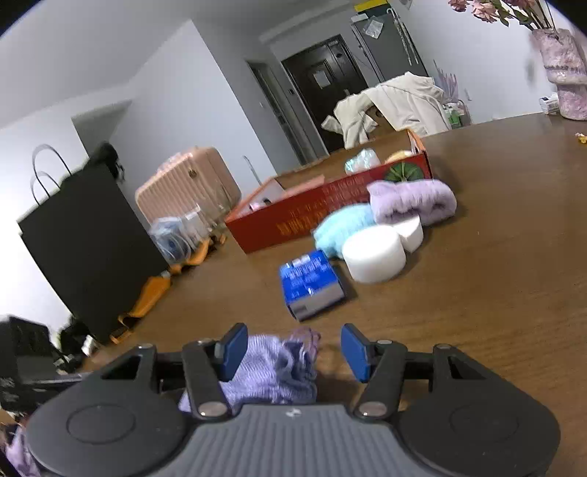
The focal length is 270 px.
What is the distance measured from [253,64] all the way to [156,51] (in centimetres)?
142.0

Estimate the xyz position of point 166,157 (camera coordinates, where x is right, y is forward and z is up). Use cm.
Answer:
(-169.7, 313.6, 142.2)

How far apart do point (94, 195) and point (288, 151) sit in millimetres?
3224

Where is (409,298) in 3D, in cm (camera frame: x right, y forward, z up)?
(9.6, 21.4, -2.7)

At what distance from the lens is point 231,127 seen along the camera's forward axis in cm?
271.7

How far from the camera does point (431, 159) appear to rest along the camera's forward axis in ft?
1.51

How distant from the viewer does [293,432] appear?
1.96 inches

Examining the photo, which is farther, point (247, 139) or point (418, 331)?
point (247, 139)

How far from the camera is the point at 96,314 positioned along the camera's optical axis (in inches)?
17.78

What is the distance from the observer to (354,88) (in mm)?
3861

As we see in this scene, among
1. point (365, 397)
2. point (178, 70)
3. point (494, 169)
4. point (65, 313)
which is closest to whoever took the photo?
point (365, 397)

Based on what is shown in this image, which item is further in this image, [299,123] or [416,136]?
[299,123]

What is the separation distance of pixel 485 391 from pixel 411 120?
1241 mm

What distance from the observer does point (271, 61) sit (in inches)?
143.48

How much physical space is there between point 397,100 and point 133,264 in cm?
118.3

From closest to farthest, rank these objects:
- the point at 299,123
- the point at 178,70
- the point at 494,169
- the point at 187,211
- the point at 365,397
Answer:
1. the point at 365,397
2. the point at 494,169
3. the point at 187,211
4. the point at 178,70
5. the point at 299,123

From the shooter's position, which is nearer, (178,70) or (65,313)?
(65,313)

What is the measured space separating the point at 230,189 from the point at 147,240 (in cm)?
33.4

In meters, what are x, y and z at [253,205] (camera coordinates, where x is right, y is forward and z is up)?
(-0.080, 0.515, 0.116)

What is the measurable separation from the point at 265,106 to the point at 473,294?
3.60m

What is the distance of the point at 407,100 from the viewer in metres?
0.96

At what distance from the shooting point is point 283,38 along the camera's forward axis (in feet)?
11.66

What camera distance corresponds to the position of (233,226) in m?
0.45
